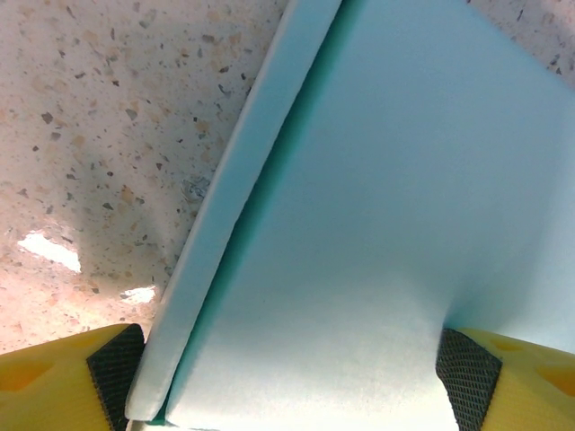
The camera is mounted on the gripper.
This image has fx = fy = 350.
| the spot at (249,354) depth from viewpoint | 0.081 m. |
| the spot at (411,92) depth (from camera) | 0.073 m. |
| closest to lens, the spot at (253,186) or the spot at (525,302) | The spot at (253,186). |
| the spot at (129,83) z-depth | 0.088 m. |
